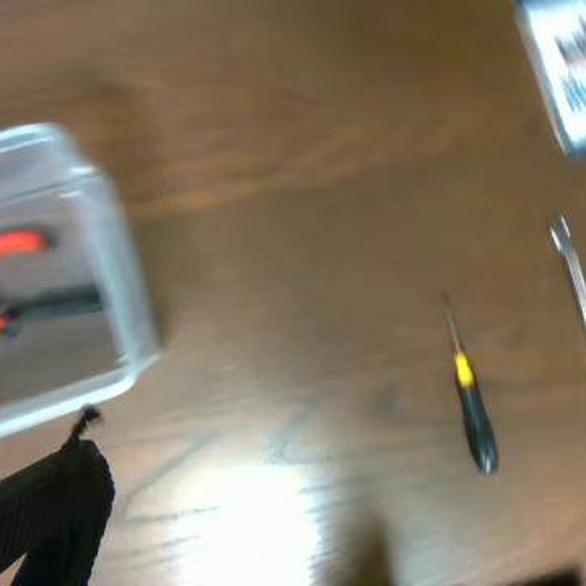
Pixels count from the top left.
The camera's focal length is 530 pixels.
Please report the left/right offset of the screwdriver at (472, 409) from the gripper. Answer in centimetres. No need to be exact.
9 right
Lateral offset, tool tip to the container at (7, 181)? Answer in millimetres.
282 left
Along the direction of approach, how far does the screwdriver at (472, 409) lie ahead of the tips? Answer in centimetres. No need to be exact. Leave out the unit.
29
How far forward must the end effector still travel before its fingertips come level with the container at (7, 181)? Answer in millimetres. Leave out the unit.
342
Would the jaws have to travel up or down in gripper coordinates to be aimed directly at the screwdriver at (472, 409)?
down
